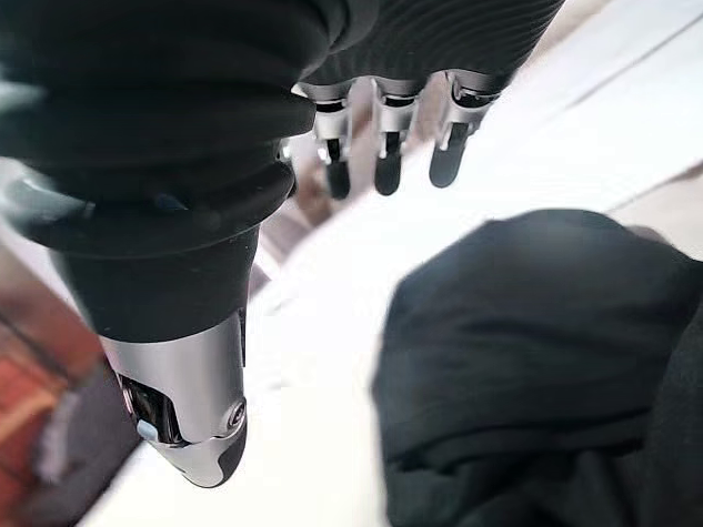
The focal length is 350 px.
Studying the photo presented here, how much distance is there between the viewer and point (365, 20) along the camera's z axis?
67 millimetres

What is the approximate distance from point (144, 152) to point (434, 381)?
226mm

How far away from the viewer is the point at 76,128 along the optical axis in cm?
4.3

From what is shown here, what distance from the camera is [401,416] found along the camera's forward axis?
0.777ft

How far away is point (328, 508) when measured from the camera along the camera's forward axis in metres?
0.280

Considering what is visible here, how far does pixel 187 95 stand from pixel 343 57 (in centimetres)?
5.2

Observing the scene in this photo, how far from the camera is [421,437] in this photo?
217mm

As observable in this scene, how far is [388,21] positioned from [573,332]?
200mm

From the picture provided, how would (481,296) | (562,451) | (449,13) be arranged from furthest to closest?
1. (481,296)
2. (562,451)
3. (449,13)

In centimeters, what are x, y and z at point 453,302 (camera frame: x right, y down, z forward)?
(7.6, 2.9, 26.3)

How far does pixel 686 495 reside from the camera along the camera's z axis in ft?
0.439

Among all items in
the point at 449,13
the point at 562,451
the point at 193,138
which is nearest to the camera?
the point at 193,138

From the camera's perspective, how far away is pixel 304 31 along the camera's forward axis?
2.18 inches

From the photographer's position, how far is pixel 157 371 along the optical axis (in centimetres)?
7.3

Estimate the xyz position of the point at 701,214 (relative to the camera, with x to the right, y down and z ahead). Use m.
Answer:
(0.274, -0.038, 0.286)

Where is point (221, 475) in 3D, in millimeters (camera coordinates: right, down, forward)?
(-39, 64, 101)

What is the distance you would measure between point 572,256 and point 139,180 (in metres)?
0.251

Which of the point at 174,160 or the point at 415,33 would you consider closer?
the point at 174,160

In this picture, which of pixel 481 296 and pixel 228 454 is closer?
pixel 228 454

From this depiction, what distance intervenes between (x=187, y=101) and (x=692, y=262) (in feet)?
0.867

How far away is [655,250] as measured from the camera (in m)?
0.214

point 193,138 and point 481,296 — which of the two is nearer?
point 193,138

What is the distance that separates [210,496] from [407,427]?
0.349 m
